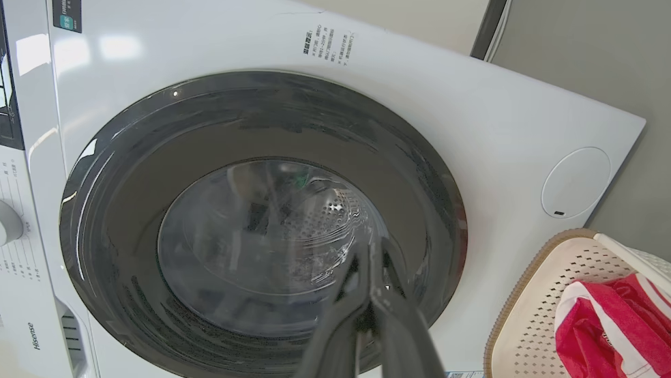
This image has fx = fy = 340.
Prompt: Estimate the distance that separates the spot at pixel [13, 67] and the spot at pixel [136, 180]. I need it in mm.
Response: 159 mm

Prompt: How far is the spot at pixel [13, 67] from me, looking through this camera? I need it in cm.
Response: 34.4 cm

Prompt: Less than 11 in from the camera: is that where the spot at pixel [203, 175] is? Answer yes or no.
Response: No

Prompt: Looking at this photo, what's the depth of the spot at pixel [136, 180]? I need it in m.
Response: 0.359 m

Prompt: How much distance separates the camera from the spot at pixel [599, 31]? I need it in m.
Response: 0.512 m

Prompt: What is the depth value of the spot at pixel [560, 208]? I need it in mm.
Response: 465 mm

